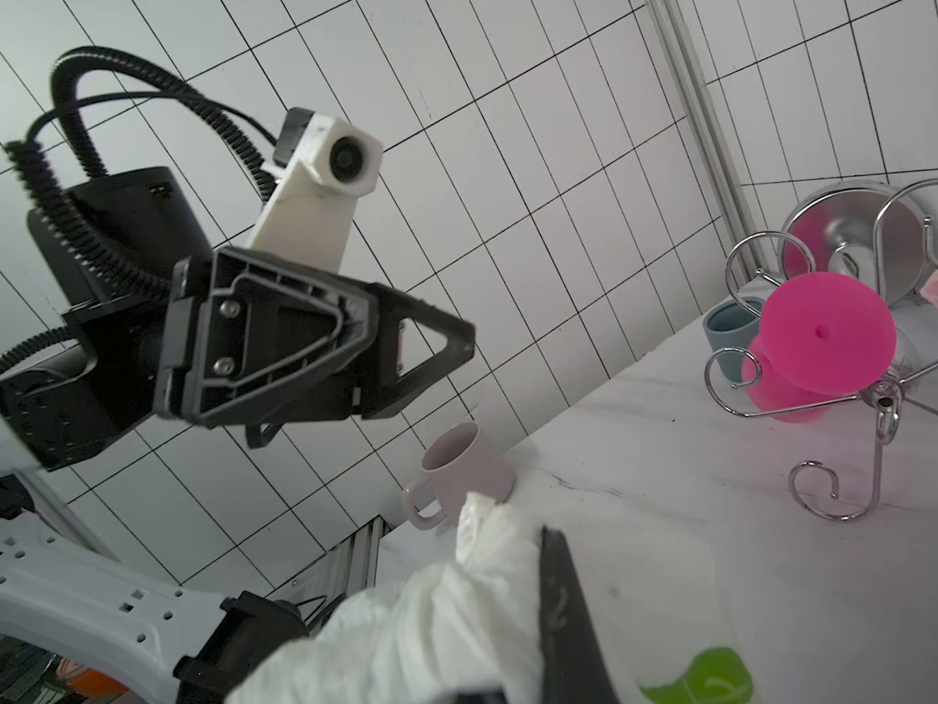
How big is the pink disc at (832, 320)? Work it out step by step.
Physical size ≈ 7.4 cm
Edges: (809, 390), (847, 276)
Size in the image = sqrt((847 - 809)^2 + (390 - 276)^2) = 120 px
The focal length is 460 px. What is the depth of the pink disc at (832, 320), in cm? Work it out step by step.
Distance from the camera = focal length * physical size / size in the image = 460 * 7.4 / 120 = 28.4 cm
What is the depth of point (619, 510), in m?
0.494
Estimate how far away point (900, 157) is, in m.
0.507
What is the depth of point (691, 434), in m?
0.538
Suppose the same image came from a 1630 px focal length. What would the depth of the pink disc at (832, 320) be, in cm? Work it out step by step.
Distance from the camera = focal length * physical size / size in the image = 1630 * 7.4 / 120 = 100.5 cm
